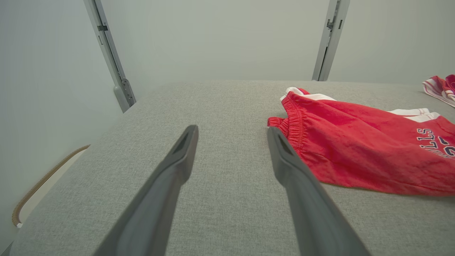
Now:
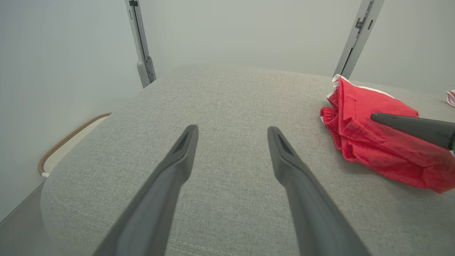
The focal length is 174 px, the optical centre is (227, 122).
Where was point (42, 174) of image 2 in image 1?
[18, 225]
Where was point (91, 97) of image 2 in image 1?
[65, 132]
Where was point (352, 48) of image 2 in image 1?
[326, 47]
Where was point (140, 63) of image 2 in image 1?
[117, 87]
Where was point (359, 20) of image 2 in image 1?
[329, 21]
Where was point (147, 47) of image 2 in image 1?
[122, 70]
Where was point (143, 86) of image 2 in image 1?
[123, 112]
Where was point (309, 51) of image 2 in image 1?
[285, 56]
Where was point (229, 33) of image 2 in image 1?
[204, 47]
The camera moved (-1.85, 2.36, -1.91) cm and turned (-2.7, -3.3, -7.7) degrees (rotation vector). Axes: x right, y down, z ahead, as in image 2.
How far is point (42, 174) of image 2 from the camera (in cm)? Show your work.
Match in image 1: (18, 225)
Lens distortion: too large to triangulate
Depth by eye ~ 41.7 cm
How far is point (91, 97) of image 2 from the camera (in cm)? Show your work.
Match in image 1: (65, 132)
Lens distortion: too large to triangulate
Depth by eye ~ 60.8 cm
